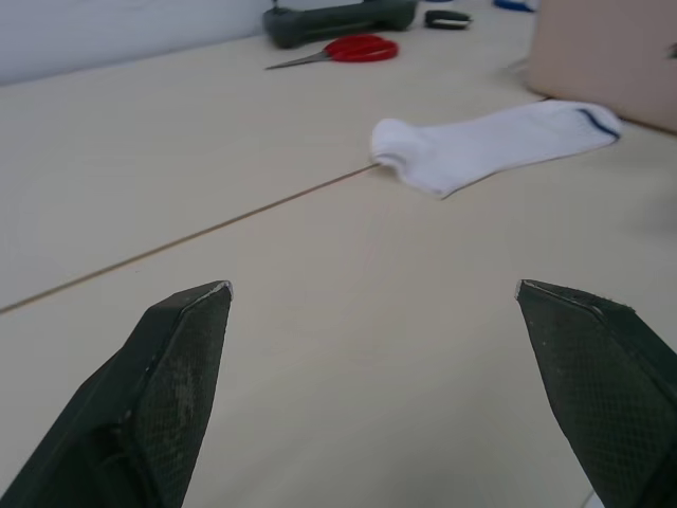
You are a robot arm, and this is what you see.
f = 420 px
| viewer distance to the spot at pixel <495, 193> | 0.286 meters. |
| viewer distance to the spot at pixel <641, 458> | 0.061 meters. |
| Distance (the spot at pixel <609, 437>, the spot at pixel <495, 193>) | 0.237 meters. |
